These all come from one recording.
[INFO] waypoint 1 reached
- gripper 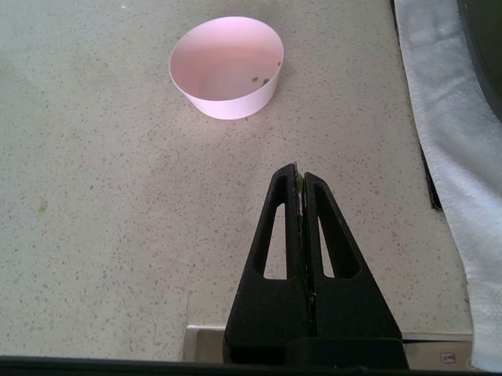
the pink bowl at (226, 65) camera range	406 millimetres
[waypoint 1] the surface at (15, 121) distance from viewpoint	413 millimetres
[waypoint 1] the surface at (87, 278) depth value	312 millimetres
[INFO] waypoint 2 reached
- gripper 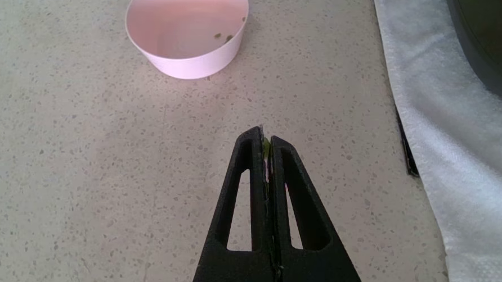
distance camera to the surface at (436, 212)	290 millimetres
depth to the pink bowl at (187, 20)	405 millimetres
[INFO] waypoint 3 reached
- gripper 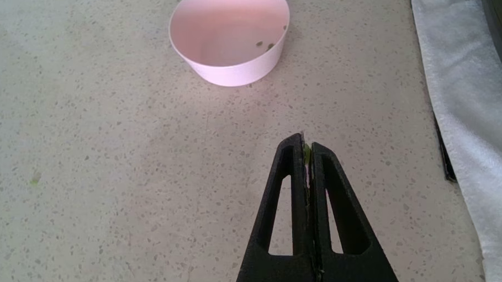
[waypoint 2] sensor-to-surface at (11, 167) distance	329 millimetres
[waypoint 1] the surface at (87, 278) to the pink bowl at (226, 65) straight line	274 millimetres
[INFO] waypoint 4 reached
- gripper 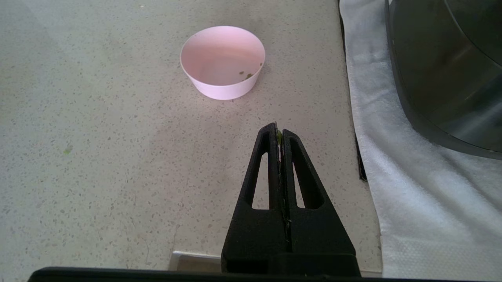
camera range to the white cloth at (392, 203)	295 millimetres
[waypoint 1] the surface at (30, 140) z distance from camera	395 millimetres
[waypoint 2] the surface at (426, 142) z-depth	318 millimetres
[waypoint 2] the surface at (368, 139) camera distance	326 millimetres
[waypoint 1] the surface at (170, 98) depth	396 millimetres
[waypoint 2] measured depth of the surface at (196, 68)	350 millimetres
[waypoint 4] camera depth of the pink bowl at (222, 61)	410 millimetres
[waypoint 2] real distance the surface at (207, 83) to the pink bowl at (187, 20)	90 millimetres
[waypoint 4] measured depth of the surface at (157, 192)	305 millimetres
